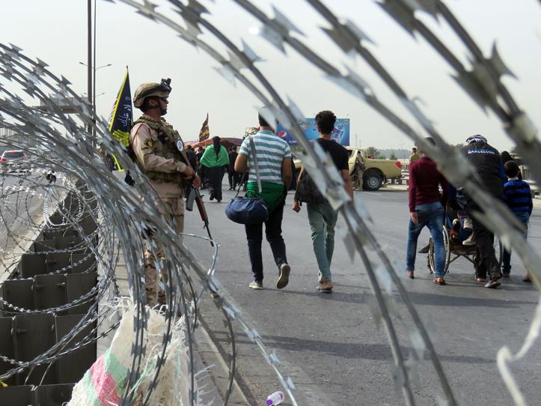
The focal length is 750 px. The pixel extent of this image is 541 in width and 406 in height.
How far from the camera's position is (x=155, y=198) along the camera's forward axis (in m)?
3.17

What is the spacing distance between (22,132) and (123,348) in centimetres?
109

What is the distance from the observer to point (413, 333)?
1.34 metres

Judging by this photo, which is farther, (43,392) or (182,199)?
(182,199)

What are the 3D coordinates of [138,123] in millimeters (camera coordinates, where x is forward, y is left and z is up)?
(6369, 1135, 683)

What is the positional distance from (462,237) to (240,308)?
3354mm

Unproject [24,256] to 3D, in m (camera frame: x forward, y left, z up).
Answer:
(7.78, 2.58, -0.56)

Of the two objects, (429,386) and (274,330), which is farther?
(274,330)

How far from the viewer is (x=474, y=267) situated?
10127 millimetres

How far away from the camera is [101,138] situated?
3199 millimetres

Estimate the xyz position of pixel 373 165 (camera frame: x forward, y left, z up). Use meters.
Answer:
(33.31, -4.60, 1.68)

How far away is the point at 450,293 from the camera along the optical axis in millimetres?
8468

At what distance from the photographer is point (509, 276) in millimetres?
9617

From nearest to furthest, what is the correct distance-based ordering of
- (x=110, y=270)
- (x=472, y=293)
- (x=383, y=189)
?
(x=110, y=270), (x=472, y=293), (x=383, y=189)

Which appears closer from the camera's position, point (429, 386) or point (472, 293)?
point (429, 386)

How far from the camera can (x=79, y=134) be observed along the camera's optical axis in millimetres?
3265

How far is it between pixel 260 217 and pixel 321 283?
115 cm

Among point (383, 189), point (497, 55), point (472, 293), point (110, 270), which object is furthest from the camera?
point (383, 189)

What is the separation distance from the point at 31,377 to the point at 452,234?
5967mm

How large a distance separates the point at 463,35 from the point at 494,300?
7.45 metres

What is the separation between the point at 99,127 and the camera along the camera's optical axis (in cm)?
314

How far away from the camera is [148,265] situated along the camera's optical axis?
21.0ft

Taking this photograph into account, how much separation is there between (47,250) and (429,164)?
473cm
